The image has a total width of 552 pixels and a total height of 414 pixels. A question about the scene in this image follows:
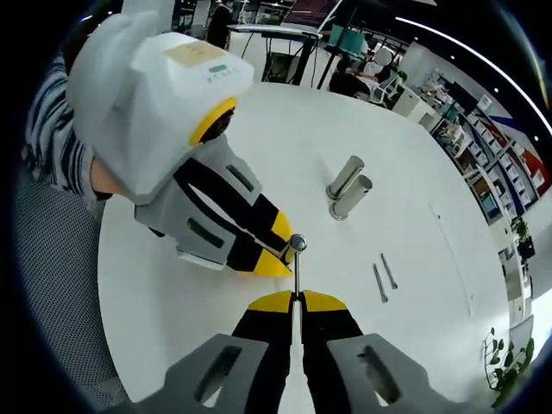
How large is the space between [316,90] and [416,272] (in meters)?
0.539

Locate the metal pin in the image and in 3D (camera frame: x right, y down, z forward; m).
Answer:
(297, 243), at (0.007, 0.022, 0.122)

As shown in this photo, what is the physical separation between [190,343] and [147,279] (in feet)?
0.243

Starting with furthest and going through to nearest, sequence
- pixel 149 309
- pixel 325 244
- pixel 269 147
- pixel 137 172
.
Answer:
pixel 269 147 → pixel 325 244 → pixel 149 309 → pixel 137 172

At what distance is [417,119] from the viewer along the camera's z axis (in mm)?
2403

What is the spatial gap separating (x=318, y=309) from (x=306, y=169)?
0.204 m

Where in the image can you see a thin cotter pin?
(296,274)

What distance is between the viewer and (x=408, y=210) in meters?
0.277

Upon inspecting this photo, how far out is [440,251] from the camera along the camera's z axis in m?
0.251

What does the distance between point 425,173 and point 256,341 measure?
533 mm

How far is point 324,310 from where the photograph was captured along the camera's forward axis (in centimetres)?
8.2

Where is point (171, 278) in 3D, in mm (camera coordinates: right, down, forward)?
(-110, 63, 139)

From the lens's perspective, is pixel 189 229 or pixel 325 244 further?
pixel 325 244

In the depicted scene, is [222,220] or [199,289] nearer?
[222,220]

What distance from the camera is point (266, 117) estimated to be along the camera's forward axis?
307mm

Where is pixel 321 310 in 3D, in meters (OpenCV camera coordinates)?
(0.018, 0.051, 0.084)

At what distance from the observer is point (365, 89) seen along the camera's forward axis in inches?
67.67

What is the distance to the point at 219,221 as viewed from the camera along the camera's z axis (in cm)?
11.0

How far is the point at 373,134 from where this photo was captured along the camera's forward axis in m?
0.394
